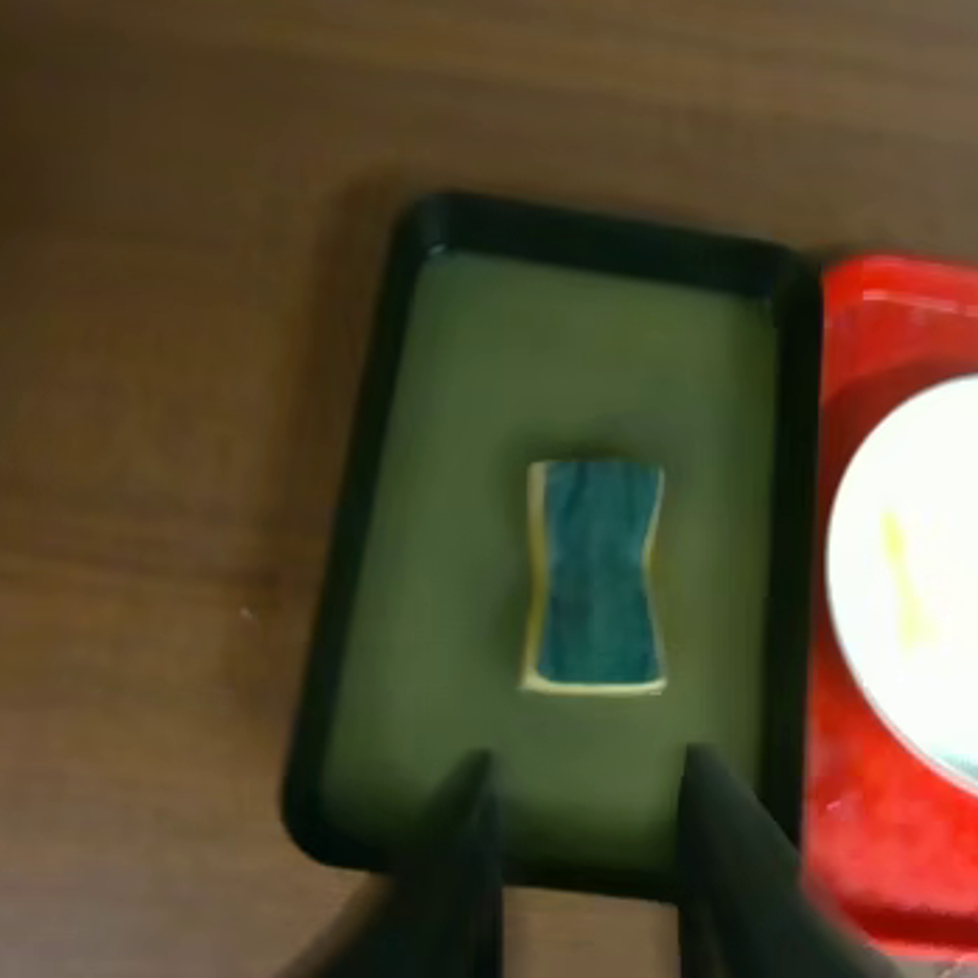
Question for the scene: gripper goes 16 cm ahead in its facing direction — is the sponge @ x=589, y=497 still beyond it? Write 1 for yes and 0 for no.
Answer:
1
Estimate how much forward motion is left before the fingertips draw level with the dark green tray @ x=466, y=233.
Answer:
34.5 cm
Compute the lateral displacement of the dark green tray from the center of the fingertips.
Answer:
Left 5.9 cm
